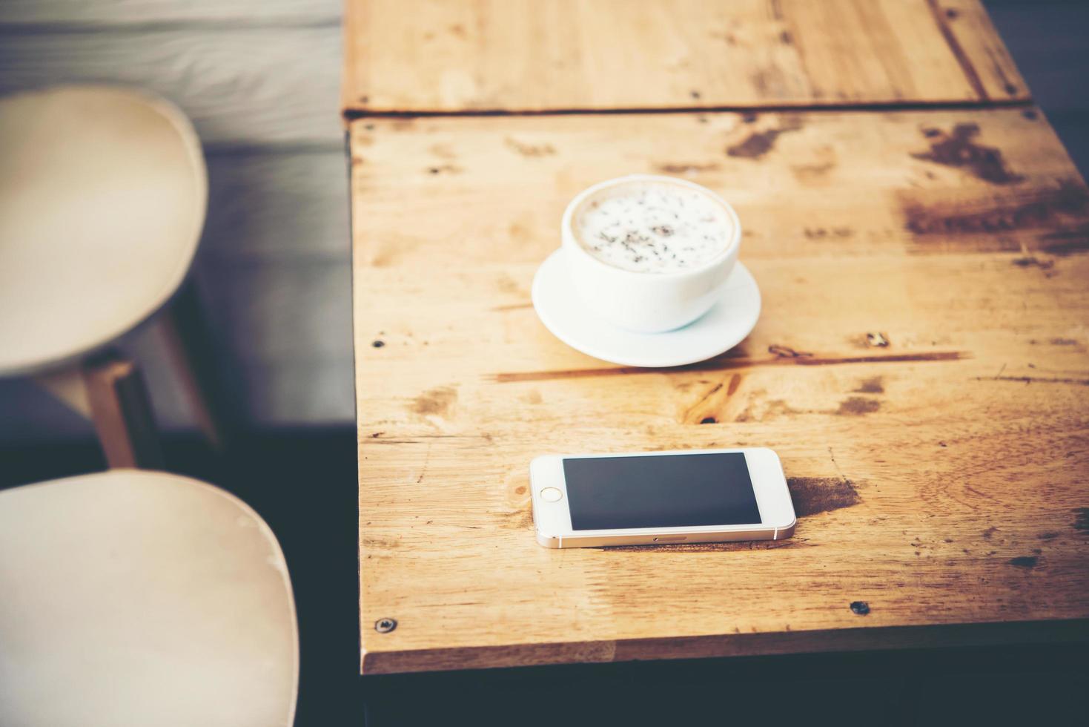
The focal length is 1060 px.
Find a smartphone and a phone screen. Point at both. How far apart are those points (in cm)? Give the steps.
Smartphone: at (660, 497), depth ~ 51.5 cm
Phone screen: at (659, 492), depth ~ 51.7 cm
Gap across the image ~ 0.2 cm
Depth gap = 51.7 - 51.5 = 0.2 cm
Total distance = sqrt(gap across the image**2 + depth gap**2) = sqrt(0.2**2 + 0.2**2) = 0.3 cm
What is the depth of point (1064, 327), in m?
0.607
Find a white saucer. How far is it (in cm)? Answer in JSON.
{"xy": [646, 346], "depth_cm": 56.9}
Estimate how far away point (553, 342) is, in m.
0.593
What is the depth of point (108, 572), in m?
0.635
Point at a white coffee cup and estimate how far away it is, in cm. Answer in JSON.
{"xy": [646, 288], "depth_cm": 53.4}
